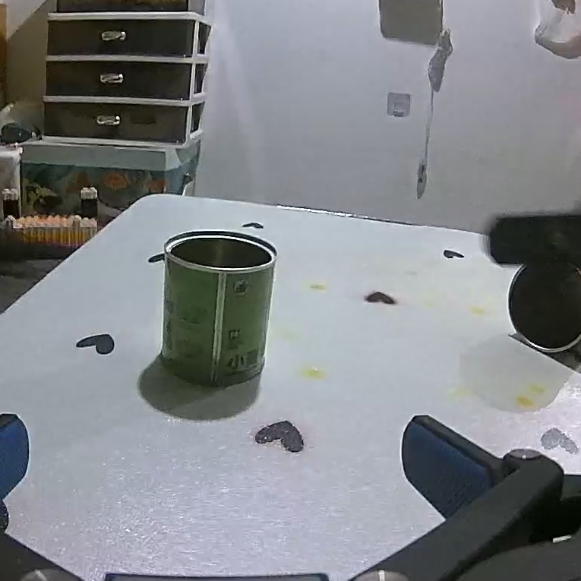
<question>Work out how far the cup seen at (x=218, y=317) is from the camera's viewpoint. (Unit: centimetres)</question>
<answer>34.6</answer>
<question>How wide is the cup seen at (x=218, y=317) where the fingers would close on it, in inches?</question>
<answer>2.7</answer>
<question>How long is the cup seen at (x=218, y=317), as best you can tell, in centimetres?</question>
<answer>10.5</answer>
